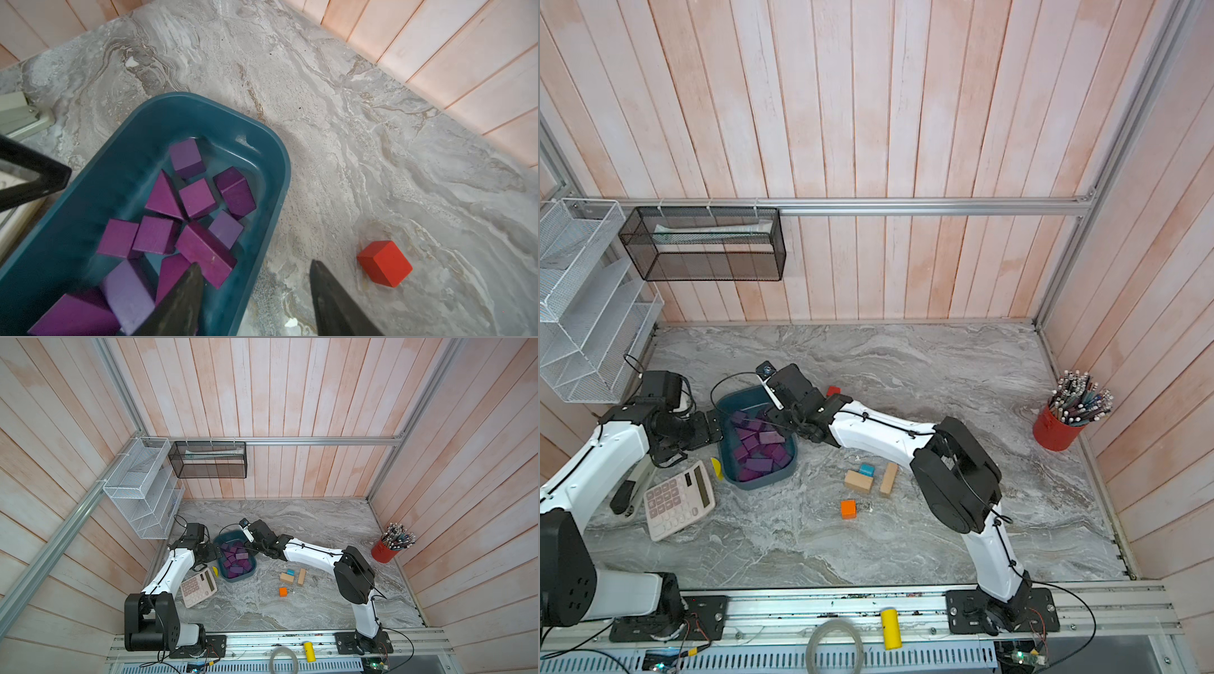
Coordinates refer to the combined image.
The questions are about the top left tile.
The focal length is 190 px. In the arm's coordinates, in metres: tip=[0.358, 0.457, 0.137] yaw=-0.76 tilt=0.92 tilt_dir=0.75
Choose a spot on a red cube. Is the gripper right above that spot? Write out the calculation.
Red cube: pixel (384, 263)
Spot straight below the gripper: (252, 269)
Offset right in the image ~ 0.133 m
Offset up in the image ~ 0.005 m
Image right, in the arm's axes = (cos(yaw), sin(yaw)) = (cos(-0.76), sin(-0.76)) = (0.725, -0.689)
Image up, in the arm's axes = (-sin(yaw), cos(yaw)) = (0.689, 0.725)
Move = offset right * image right + offset up * image up = 0.133 * (0.725, -0.689) + 0.005 * (0.689, 0.725) = (0.100, -0.088) m
Goal = tip + move = (0.358, 0.457) + (0.100, -0.088) = (0.458, 0.369) m
Length of the move = sqrt(0.100**2 + (-0.088)**2) = 0.133 m
Lined up (within 0.02 m)? 0.133 >= 0.02, so no
